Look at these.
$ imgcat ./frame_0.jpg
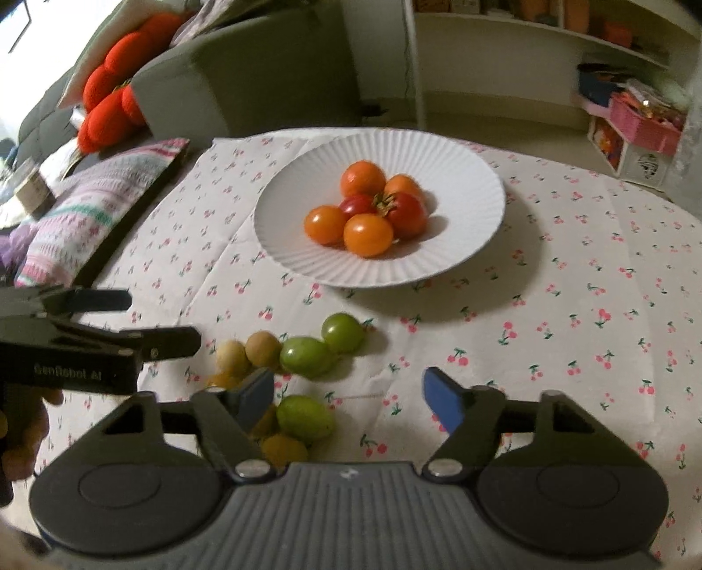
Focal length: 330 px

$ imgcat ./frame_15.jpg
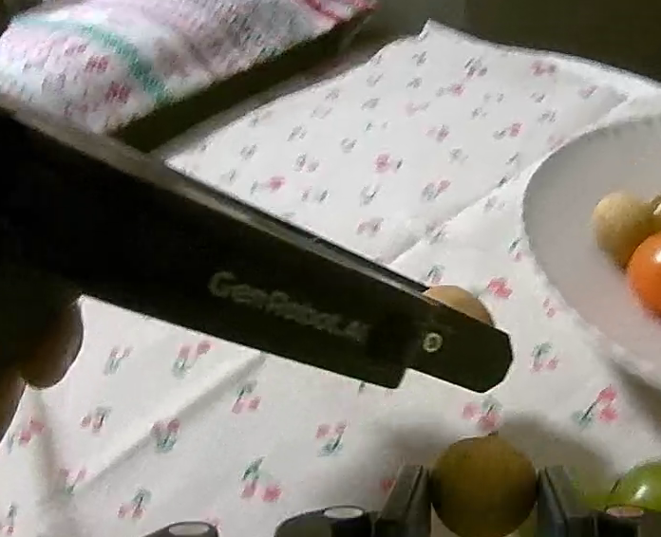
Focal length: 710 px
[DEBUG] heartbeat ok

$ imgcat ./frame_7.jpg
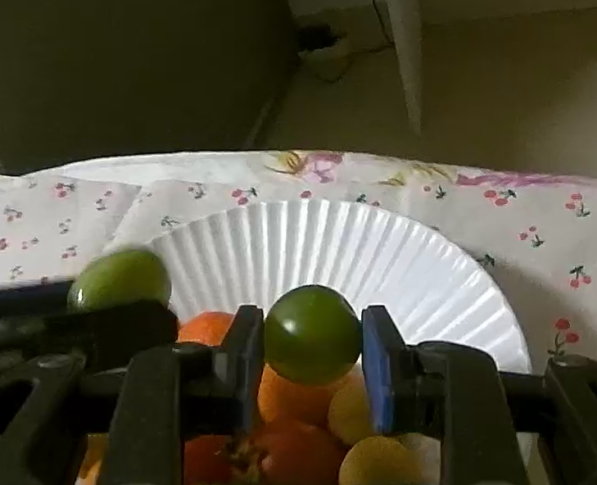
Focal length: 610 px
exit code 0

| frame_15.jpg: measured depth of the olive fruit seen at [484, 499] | 12.9 centimeters |
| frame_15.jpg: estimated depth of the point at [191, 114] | 46.0 centimeters |
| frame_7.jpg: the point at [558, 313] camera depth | 24.9 centimeters |
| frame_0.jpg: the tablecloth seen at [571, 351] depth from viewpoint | 18.8 centimeters |
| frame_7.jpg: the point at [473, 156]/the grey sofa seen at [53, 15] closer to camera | the grey sofa seen at [53, 15] |
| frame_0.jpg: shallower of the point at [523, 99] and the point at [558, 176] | the point at [558, 176] |
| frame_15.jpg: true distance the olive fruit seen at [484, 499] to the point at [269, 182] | 28.4 centimeters |
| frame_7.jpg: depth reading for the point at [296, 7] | 116.5 centimeters |
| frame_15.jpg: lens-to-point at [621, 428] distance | 22.0 centimeters |
